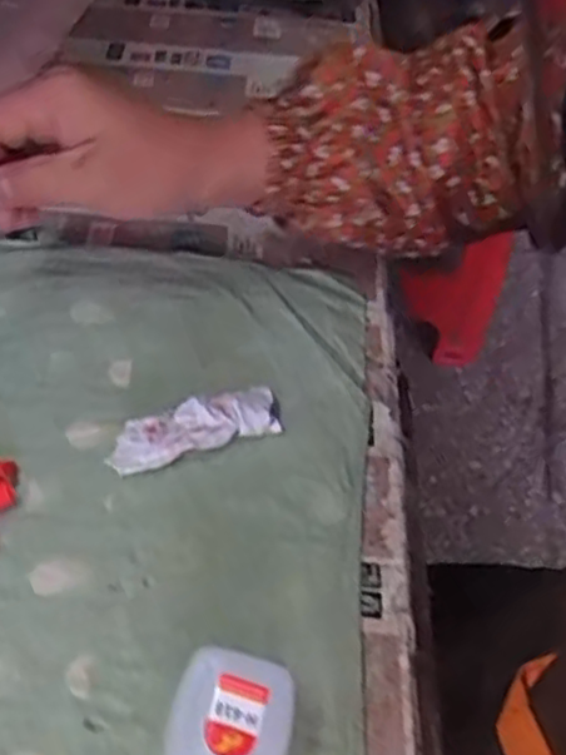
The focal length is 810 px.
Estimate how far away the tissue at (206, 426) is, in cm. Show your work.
Edge pixels: (106, 461), (279, 409)
Actual size ≈ 9.0 cm
Apparent size = √((279 − 106)² + (461 − 409)²) = 181 px
Distance = focal length × actual size ÷ apparent size = 810 × 9.0 ÷ 181 = 40.3 cm
